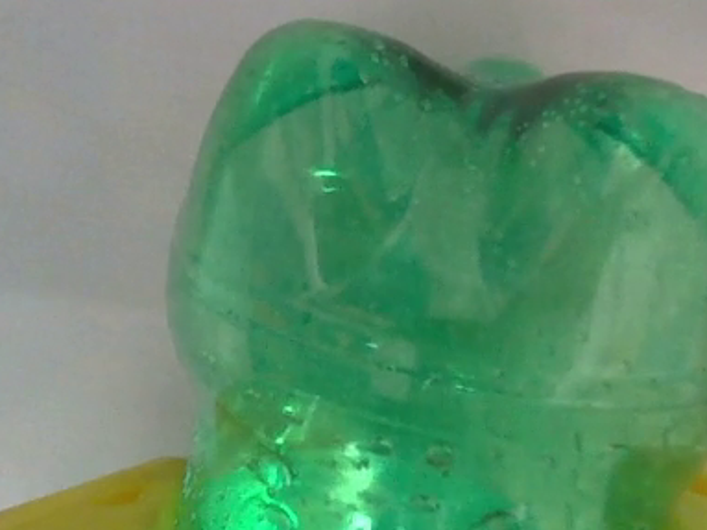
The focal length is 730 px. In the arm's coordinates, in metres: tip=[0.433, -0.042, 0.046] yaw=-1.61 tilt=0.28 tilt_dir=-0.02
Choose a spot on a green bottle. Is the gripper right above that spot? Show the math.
Green bottle: at (449, 390)
Spot straight below the gripper: (406, 492)
Error right in the image ~ 0.004 m
Error up in the image ~ 0.022 m
Image right, in the arm's axes = (cos(yaw), sin(yaw)) = (cos(-1.61), sin(-1.61)) = (-0.039, -0.999)
Image up, in the arm's axes = (-sin(yaw), cos(yaw)) = (0.999, -0.039)
Move = error right * image right + error up * image up = 0.004 * (-0.039, -0.999) + 0.022 * (0.999, -0.039) = (0.022, -0.005) m
New position = tip + move = (0.433, -0.042) + (0.022, -0.005) = (0.455, -0.047) m
Length of the move = sqrt(0.022**2 + (-0.005)**2) = 0.023 m
Lined up (within 0.02 m)? 0.023 >= 0.02, so no
